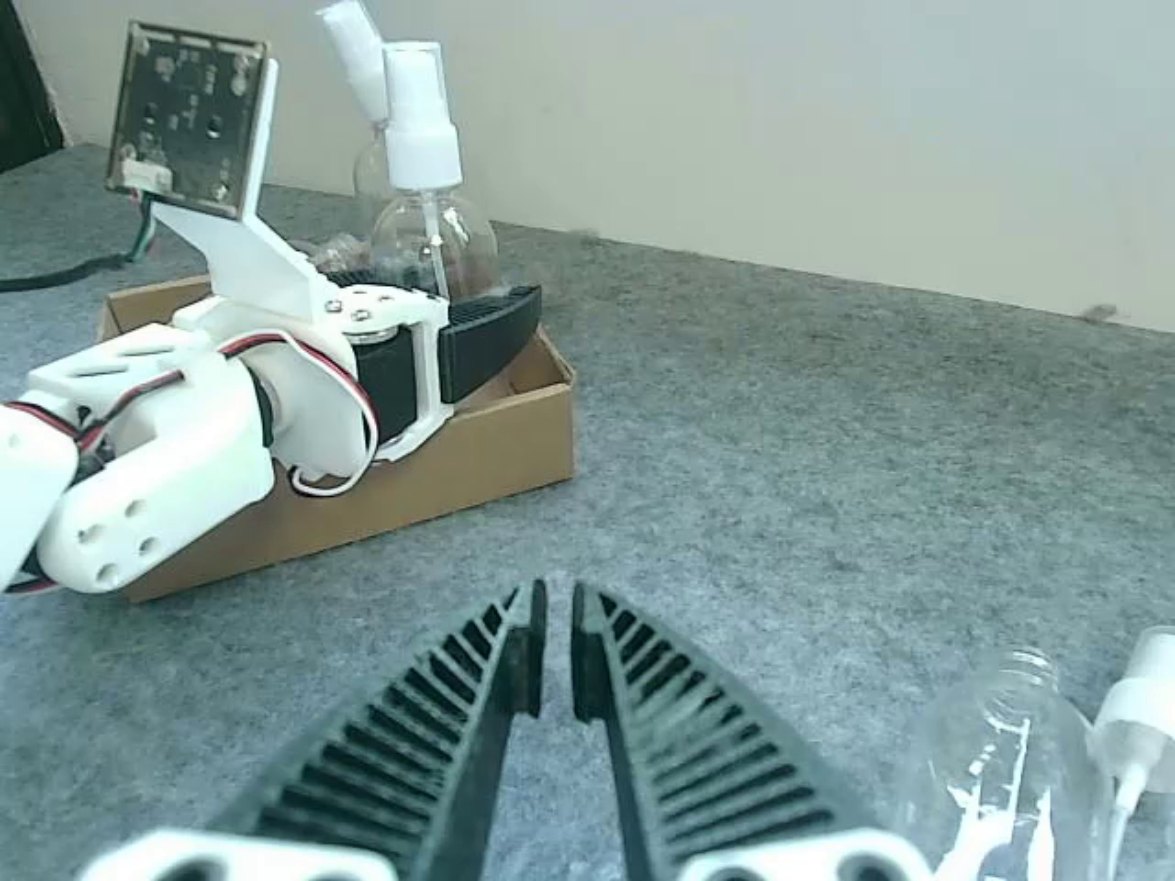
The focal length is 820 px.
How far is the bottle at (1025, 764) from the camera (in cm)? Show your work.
True size ≈ 4.9 cm
Edge pixels: (904, 764), (1096, 764)
Size in pixels = 1096 - 904 = 192 px
Distance = focal length × true size / size in pixels = 820 × 4.9 / 192 = 20.9 cm
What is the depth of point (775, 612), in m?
0.253
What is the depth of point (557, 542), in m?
0.280
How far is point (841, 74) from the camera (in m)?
0.382
